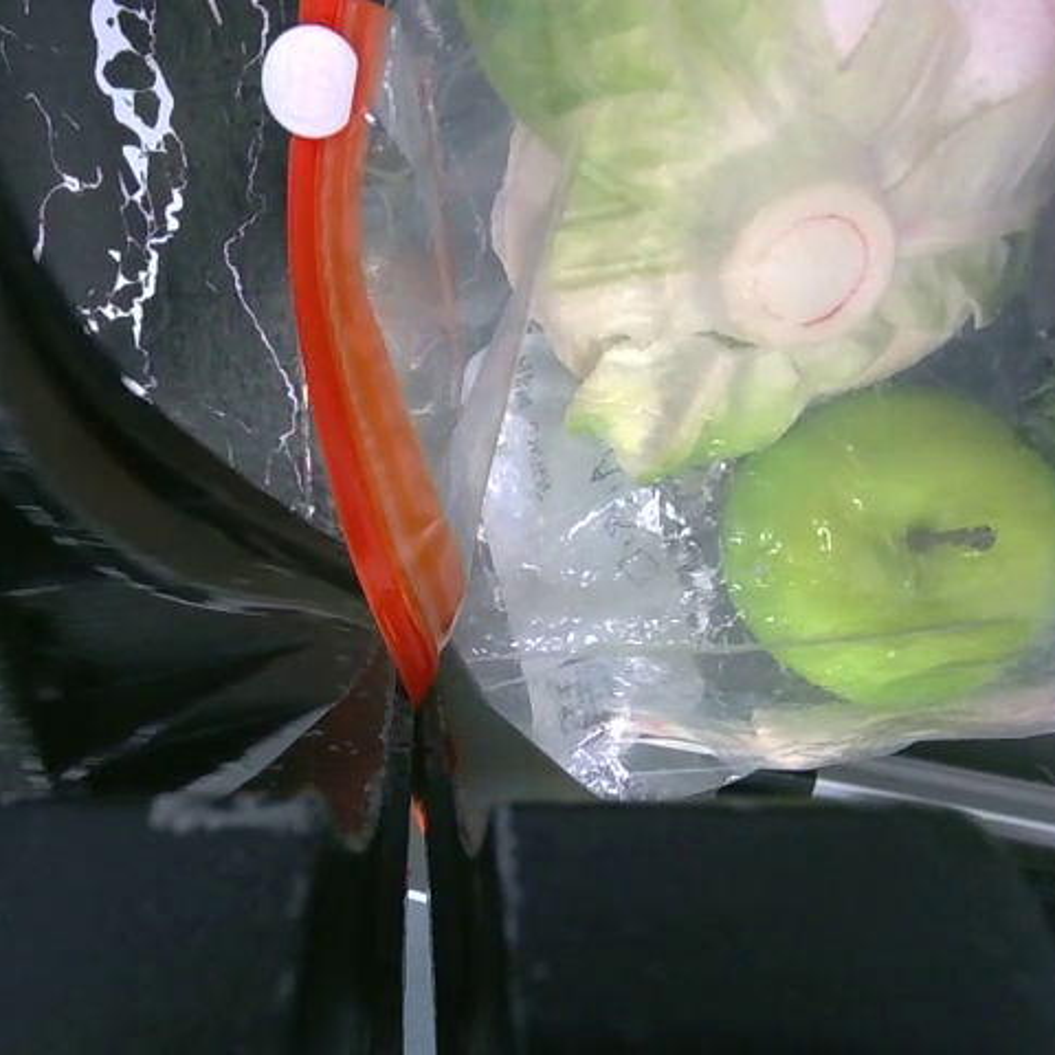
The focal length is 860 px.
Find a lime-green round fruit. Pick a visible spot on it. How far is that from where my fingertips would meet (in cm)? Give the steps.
Where the fingertips would meet: at (418, 649), depth ≈ 14.9 cm
Lime-green round fruit: at (900, 537), depth ≈ 20.4 cm
Forward = object depth - fingertip depth = 20.4 - 14.9 = 5.5 cm
Right of the fingertips ≈ 11.4 cm
Down from the fingertips ≈ -1.9 cm
Total distance = √(forward² + right² + down²) = √(5.5² + 11.4² + (-1.9)²) = 12.8 cm
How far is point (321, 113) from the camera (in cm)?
13.4
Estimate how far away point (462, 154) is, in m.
0.211
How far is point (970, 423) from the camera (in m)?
0.200
